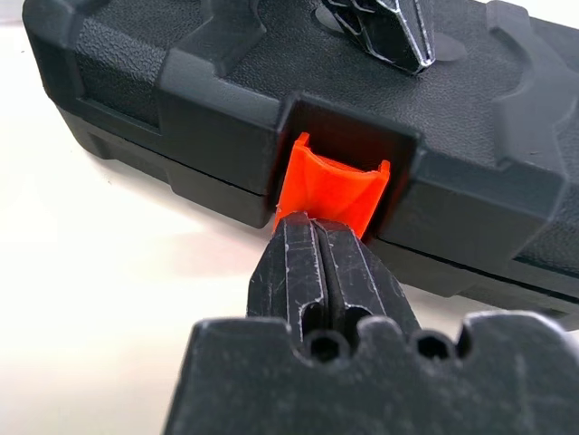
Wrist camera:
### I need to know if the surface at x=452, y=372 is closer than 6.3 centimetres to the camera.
Yes.

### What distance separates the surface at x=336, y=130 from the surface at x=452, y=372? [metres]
0.069 metres.

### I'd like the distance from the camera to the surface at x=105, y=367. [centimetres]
10.7 centimetres.

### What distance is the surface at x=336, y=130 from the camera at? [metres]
0.095 metres.

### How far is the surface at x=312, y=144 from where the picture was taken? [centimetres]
10.0 centimetres.

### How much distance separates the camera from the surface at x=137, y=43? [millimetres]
100 millimetres.

